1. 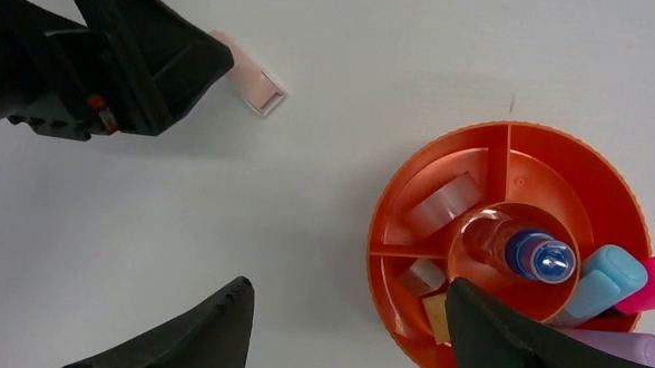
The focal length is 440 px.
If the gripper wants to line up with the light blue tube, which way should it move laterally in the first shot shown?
Right.

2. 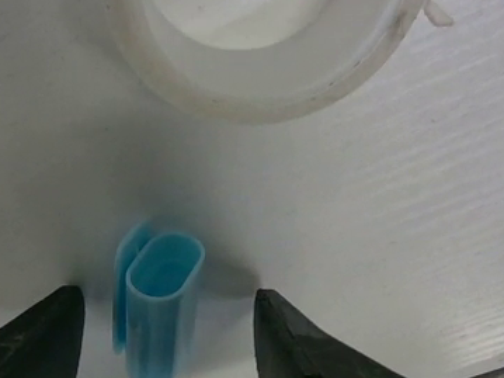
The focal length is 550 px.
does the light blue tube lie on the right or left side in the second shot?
Left.

